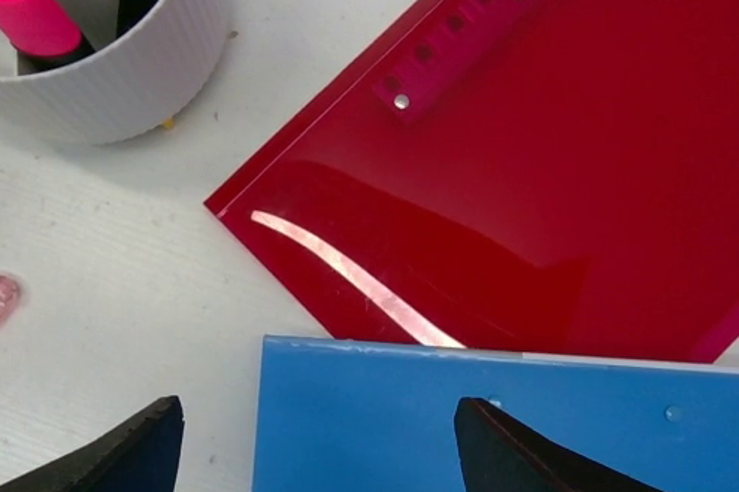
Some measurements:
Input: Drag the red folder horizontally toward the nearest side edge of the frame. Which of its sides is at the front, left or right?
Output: right
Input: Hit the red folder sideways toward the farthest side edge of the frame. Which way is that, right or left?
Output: left
